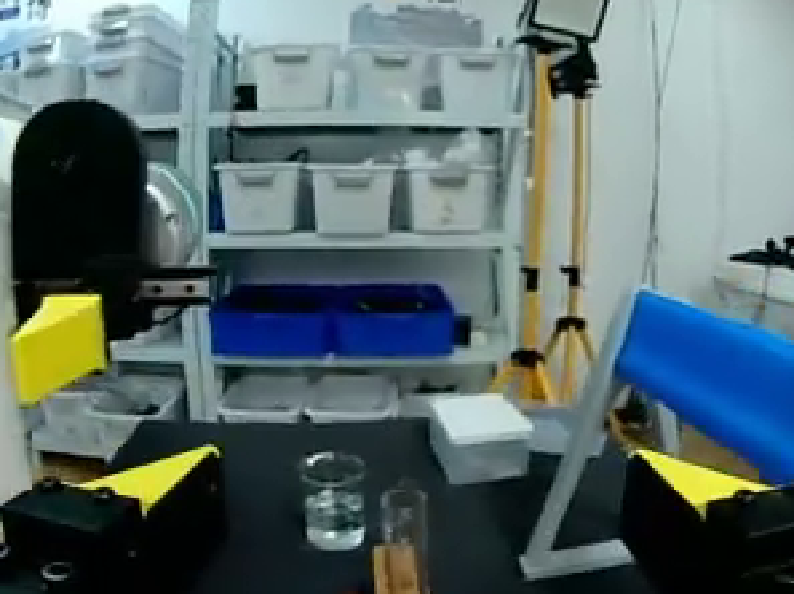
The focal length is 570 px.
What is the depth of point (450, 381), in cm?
240.0
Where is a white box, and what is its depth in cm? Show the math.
Location: (354, 193)
Edges: (314, 199), (391, 199)
Size in pixels = 391 − 314 = 77 px
True size ≈ 25.4 cm
Depth = focal length × true size ÷ size in pixels = 570 × 25.4 ÷ 77 = 188.0 cm
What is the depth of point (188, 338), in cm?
186.7
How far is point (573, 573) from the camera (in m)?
0.450
